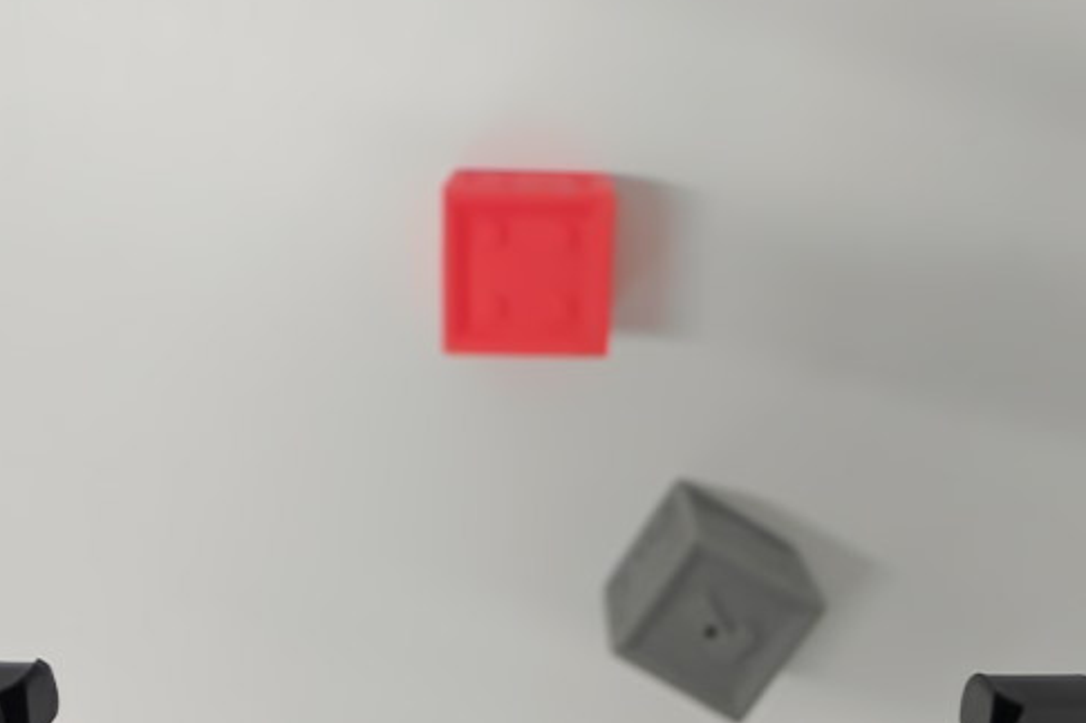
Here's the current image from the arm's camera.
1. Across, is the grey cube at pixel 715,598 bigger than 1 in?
Yes.
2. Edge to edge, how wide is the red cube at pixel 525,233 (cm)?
5.3
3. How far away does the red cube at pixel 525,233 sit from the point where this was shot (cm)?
35.8
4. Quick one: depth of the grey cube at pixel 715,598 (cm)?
39.0
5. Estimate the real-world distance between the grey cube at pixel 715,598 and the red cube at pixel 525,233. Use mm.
141
